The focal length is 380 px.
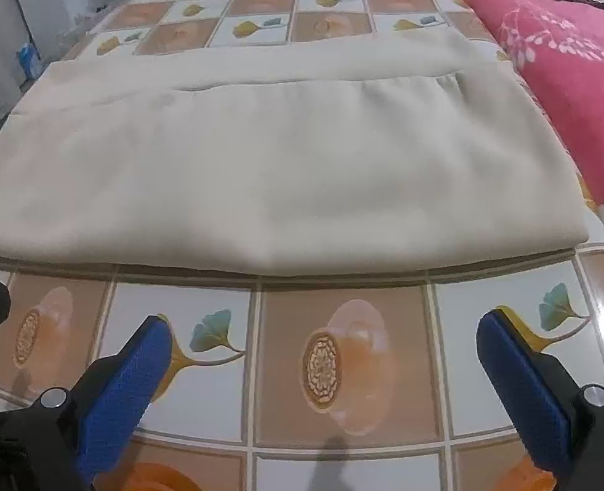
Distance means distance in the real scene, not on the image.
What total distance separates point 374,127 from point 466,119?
0.072 m

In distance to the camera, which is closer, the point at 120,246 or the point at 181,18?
the point at 120,246

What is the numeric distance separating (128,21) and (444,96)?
48.3cm

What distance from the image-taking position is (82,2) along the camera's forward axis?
4.623 feet

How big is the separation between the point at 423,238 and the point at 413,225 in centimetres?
1.1

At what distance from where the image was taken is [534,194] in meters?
0.208

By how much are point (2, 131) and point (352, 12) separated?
1.473 ft

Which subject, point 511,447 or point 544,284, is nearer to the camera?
point 511,447

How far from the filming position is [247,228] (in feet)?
0.724

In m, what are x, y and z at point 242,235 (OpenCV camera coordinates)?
(-0.034, -0.006, 0.220)

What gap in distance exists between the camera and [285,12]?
44.1 centimetres

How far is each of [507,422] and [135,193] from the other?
263 mm

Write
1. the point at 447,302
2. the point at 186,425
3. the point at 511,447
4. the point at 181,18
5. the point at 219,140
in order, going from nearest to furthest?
the point at 511,447, the point at 186,425, the point at 447,302, the point at 219,140, the point at 181,18

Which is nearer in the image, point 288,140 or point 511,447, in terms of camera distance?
point 511,447

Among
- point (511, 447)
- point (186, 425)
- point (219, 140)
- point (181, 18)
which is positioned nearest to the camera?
point (511, 447)

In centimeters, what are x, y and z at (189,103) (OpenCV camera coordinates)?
(-8.8, -10.8, 27.0)

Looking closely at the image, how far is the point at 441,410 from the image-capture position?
0.578ft

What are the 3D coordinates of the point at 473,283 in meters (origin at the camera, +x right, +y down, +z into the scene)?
(0.102, 0.024, 0.212)

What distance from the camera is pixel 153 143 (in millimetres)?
257

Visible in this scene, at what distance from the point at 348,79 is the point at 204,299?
20.3 centimetres

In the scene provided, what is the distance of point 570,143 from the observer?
0.261 metres

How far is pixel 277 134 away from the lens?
0.846 ft

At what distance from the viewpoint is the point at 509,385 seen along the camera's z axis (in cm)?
8.6
